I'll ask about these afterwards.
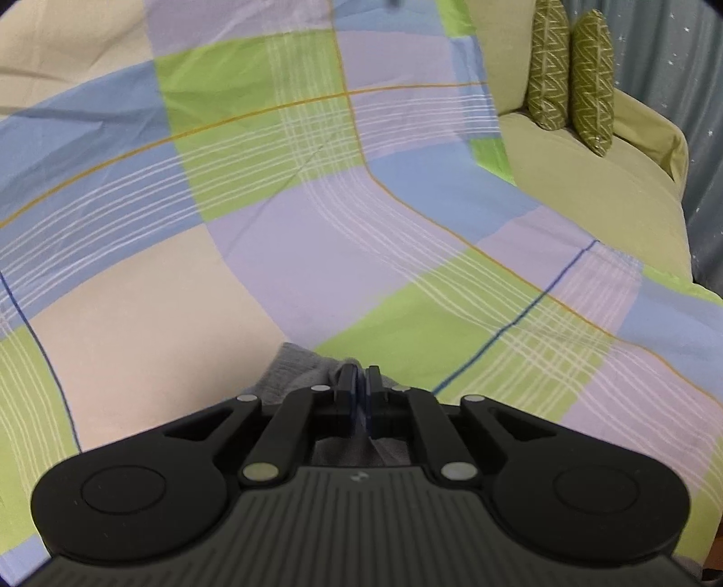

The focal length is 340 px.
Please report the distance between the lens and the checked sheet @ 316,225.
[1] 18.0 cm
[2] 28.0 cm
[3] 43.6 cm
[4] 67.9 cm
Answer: [2]
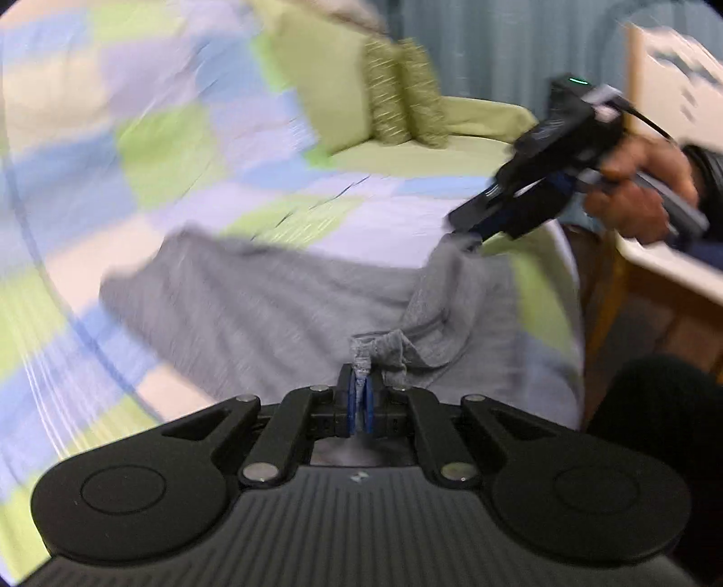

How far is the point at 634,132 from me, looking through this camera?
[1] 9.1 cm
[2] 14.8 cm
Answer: [2]
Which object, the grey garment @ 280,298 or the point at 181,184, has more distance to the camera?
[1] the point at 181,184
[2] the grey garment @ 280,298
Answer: [1]
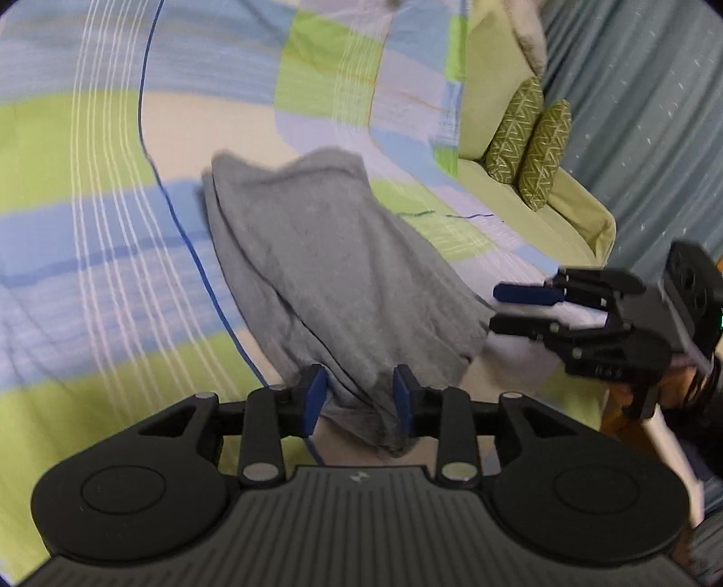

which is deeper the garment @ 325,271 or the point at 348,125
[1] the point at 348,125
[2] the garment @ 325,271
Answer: [1]
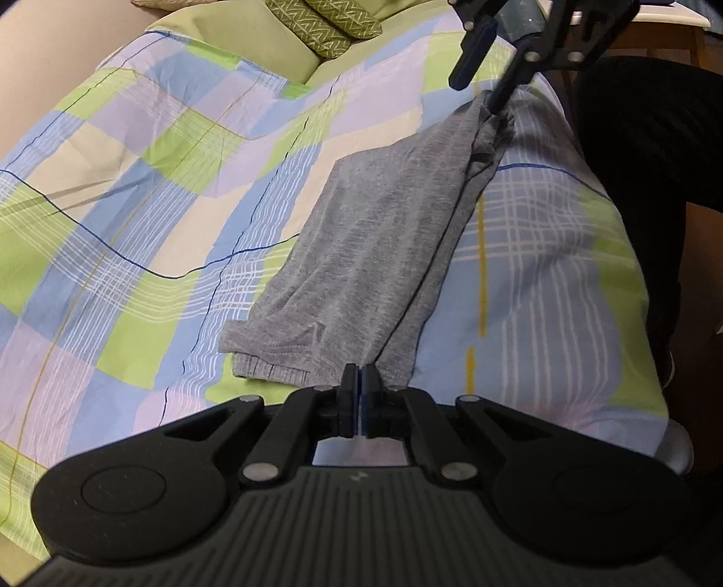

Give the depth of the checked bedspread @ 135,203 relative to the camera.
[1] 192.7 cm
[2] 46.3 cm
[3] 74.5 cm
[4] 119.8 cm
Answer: [2]
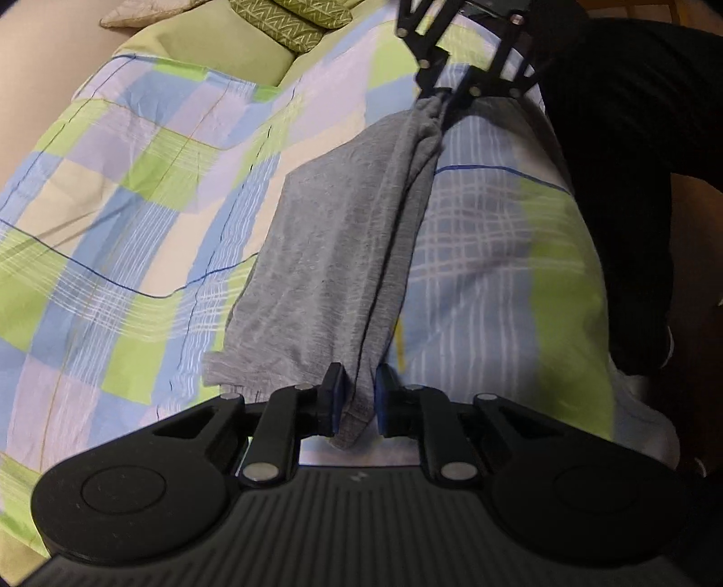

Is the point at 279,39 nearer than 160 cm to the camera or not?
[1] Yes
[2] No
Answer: [1]
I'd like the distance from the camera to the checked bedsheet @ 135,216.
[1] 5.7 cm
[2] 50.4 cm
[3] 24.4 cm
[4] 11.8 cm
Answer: [2]
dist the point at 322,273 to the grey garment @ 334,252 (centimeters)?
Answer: 1.5 cm
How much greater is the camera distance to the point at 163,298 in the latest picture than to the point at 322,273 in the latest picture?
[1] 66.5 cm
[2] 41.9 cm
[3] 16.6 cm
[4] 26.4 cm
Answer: [4]
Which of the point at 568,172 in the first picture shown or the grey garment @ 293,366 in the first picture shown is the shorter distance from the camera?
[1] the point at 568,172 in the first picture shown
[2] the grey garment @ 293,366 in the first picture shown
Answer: [2]
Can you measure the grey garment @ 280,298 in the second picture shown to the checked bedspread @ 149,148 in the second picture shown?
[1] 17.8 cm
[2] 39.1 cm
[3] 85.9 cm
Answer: [2]
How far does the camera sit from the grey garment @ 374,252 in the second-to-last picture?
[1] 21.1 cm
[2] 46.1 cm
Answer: [1]
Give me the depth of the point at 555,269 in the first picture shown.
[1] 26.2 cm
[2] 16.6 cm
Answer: [1]
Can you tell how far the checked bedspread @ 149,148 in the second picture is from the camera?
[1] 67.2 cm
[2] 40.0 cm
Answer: [2]
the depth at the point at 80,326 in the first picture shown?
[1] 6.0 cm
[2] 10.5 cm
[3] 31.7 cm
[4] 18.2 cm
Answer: [4]
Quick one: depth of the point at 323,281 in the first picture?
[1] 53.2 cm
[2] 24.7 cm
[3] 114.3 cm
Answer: [2]
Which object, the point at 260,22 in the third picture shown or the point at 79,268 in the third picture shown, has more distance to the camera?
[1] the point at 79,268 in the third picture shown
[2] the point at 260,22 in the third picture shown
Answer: [2]
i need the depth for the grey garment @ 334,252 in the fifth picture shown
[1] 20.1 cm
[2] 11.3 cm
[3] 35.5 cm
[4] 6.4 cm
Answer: [1]
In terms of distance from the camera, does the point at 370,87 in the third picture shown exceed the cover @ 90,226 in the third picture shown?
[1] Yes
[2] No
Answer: [1]
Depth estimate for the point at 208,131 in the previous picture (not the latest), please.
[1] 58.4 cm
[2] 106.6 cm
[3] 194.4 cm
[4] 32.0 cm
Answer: [1]
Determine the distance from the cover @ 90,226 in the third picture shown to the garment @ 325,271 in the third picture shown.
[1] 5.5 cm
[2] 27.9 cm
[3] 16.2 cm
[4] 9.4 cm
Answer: [3]
